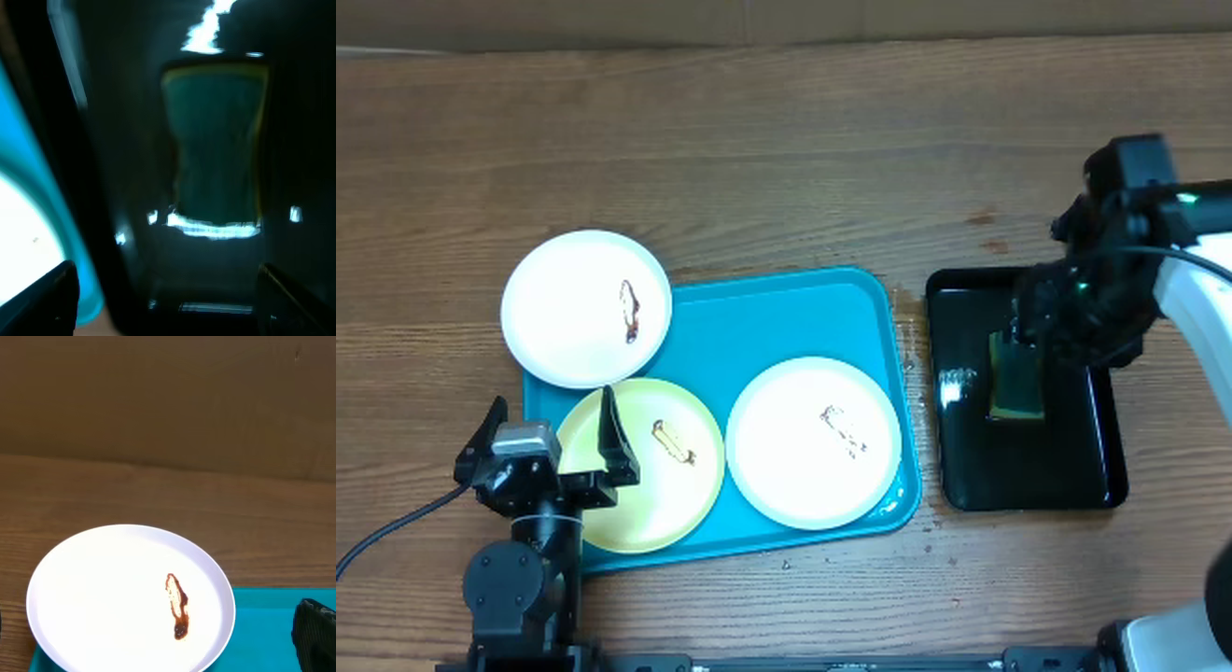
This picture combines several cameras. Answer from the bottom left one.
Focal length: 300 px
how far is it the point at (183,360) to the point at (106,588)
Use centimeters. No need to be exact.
41
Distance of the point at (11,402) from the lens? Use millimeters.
585
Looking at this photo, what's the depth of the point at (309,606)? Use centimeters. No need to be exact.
9
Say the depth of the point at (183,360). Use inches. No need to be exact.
21
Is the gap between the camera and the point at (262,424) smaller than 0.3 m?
nope
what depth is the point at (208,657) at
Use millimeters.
245
